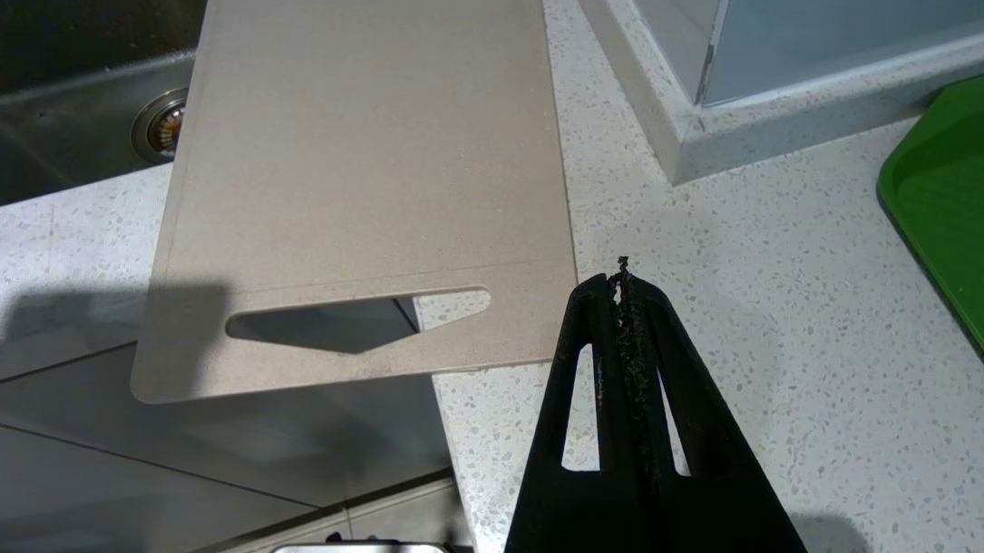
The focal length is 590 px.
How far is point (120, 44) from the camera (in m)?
0.66
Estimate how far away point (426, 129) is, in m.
0.40
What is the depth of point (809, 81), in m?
0.35
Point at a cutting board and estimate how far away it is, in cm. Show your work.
Location: (367, 169)
Edge pixels: (168, 195), (566, 195)
Apparent size = 566 - 168 = 398 px
Real size: about 26.0 cm
Depth = focal length * real size / apparent size = 590 * 26.0 / 398 = 38.5 cm
